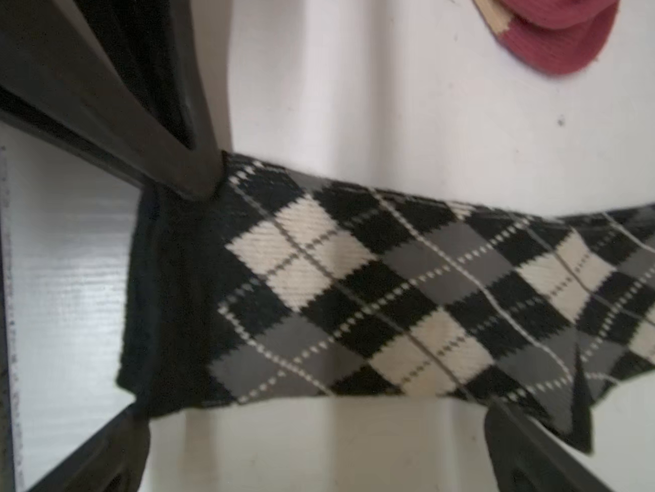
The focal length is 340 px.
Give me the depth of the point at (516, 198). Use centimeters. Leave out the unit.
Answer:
15.7
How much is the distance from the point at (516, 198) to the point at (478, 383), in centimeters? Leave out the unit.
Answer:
7.8
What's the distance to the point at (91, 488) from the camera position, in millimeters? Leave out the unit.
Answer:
71
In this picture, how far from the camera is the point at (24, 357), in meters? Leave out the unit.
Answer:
0.110
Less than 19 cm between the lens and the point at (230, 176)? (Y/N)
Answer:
Y
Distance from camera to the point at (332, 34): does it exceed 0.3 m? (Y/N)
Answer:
N
